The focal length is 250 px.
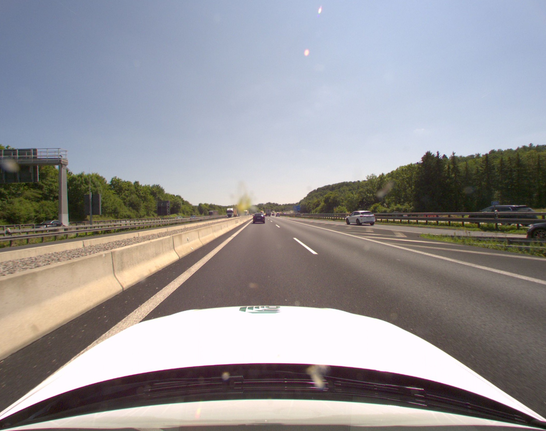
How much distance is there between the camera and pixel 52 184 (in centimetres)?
4654

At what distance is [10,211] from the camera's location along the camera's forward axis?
122ft

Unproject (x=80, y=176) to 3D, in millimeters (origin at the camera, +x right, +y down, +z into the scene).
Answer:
(-41733, -8375, 51314)

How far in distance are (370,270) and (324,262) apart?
4.59ft

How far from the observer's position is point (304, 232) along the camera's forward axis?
19607 millimetres

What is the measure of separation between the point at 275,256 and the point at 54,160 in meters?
27.1

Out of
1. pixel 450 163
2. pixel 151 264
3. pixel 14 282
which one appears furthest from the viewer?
pixel 450 163

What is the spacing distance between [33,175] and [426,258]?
3444cm

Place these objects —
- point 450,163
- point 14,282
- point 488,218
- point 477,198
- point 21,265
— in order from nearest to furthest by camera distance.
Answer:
1. point 14,282
2. point 21,265
3. point 488,218
4. point 477,198
5. point 450,163

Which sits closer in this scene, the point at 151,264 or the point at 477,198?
the point at 151,264

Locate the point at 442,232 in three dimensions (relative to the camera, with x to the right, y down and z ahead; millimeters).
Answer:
(11466, 1093, 17986)

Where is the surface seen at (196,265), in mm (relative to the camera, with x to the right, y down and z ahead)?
(-2252, 1456, 7224)

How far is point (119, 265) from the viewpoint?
5035 millimetres

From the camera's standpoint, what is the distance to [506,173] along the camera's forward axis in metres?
67.7

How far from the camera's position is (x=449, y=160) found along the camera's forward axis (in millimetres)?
76288

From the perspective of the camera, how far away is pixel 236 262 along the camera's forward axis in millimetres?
7629

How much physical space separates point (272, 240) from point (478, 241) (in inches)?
380

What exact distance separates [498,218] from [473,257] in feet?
44.3

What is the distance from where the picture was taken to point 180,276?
5982mm

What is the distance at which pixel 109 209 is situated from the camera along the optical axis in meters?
64.5

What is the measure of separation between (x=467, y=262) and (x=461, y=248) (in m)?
3.38

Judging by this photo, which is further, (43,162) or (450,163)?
(450,163)

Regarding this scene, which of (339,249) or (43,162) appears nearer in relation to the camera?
(339,249)
